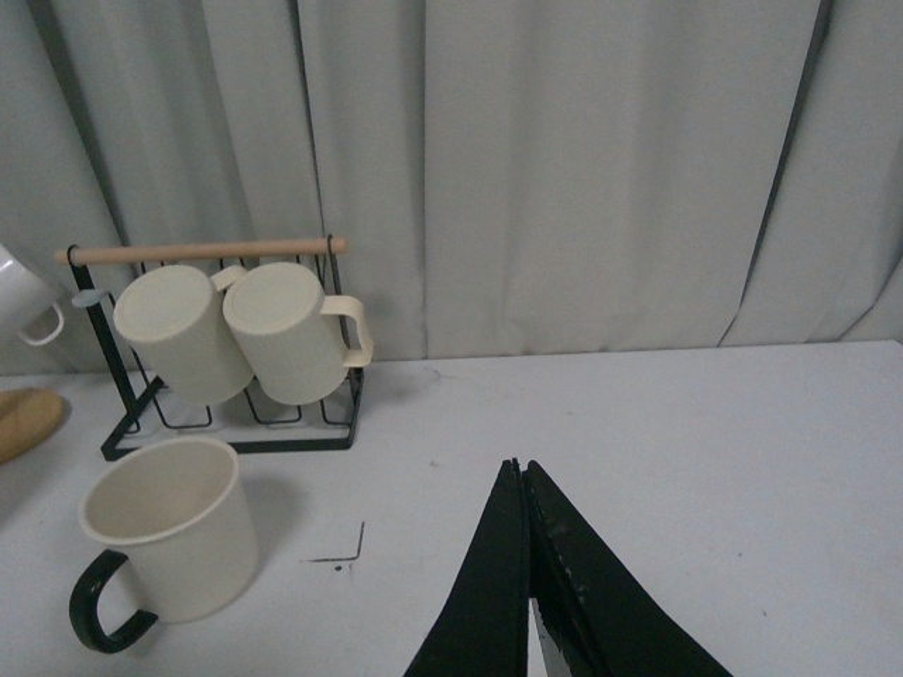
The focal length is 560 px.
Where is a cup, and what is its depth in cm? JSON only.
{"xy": [167, 511], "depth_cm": 39.7}
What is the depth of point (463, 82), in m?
0.457
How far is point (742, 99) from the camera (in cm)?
47.9
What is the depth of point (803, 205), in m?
0.532
